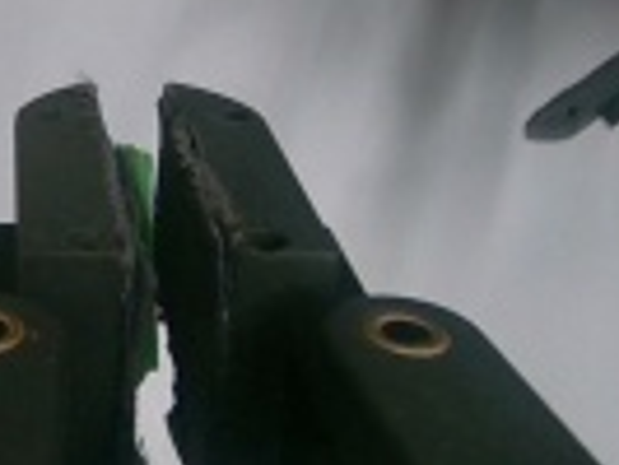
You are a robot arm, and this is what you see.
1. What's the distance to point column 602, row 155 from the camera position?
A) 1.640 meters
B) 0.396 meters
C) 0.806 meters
B) 0.396 meters
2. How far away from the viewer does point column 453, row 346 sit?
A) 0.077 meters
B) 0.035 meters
A) 0.077 meters
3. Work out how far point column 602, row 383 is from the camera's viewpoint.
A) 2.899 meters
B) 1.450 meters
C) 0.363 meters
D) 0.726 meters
C) 0.363 meters
